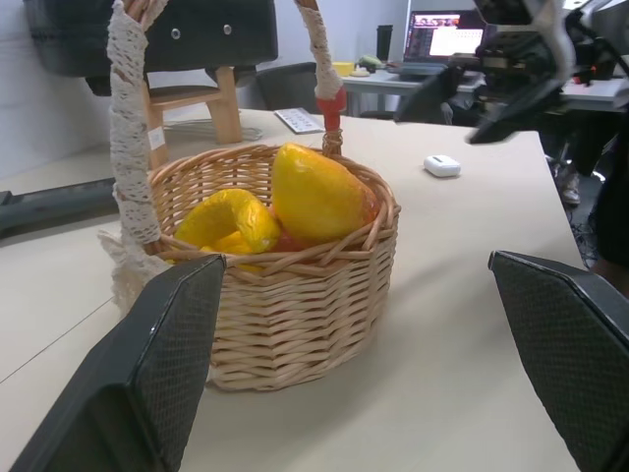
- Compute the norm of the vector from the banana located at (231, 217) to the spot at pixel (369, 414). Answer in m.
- 0.148 meters
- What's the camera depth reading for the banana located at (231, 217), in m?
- 0.254 meters
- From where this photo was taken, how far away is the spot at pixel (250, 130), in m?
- 0.763 meters
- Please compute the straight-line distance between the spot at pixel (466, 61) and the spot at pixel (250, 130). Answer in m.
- 0.527 meters
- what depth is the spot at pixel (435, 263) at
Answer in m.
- 0.365 meters
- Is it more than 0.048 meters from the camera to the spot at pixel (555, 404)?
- yes
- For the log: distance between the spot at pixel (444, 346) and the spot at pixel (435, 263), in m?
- 0.110 meters
